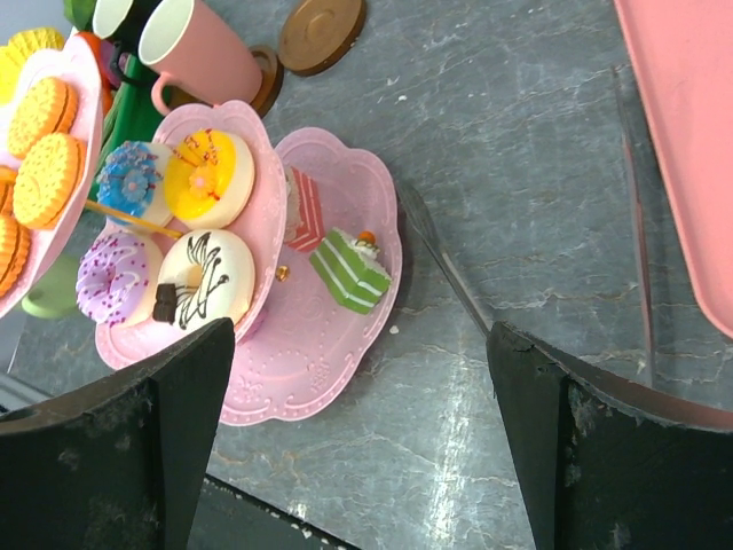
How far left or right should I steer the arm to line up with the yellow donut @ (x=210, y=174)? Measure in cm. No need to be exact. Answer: Estimate: 9 cm left.
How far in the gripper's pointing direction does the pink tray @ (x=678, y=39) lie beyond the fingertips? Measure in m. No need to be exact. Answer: Close to 0.21 m.
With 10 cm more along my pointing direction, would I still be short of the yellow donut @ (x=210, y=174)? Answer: yes
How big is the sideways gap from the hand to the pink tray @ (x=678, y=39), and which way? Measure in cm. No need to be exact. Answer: About 20 cm right, I think.
